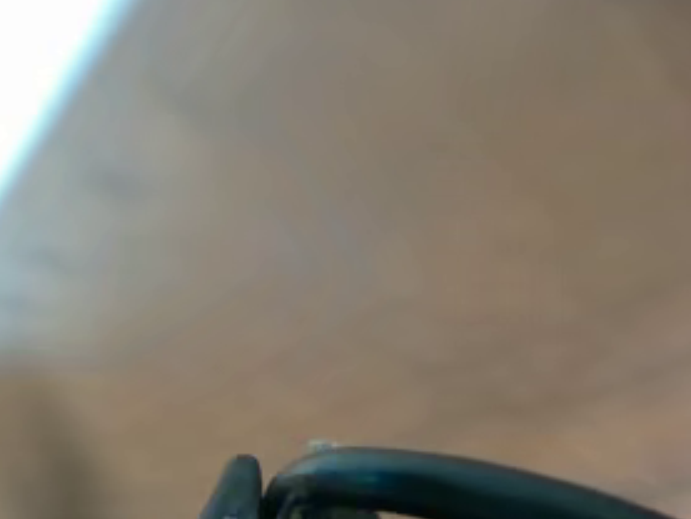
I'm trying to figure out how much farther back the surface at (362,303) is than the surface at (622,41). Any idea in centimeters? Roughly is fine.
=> 6 centimeters.
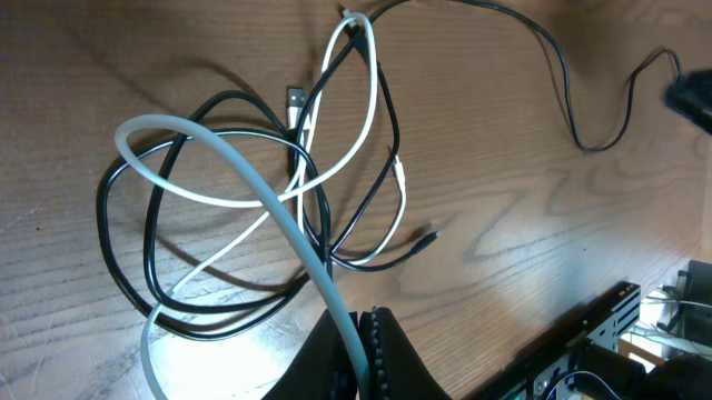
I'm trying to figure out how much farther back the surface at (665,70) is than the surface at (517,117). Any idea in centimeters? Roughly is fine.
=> 19 centimeters.
